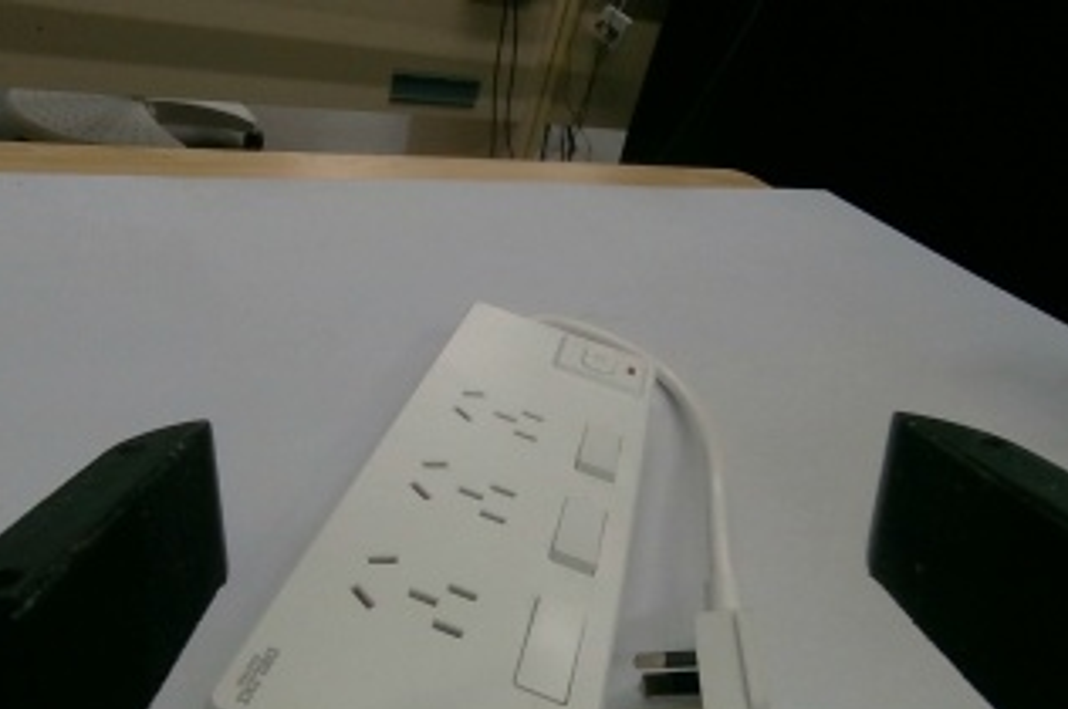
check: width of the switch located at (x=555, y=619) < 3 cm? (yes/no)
yes
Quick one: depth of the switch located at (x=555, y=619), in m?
Somewhere near 0.196 m.
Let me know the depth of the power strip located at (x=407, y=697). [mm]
Roughly 170 mm.
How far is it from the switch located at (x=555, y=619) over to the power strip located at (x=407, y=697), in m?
About 0.047 m.
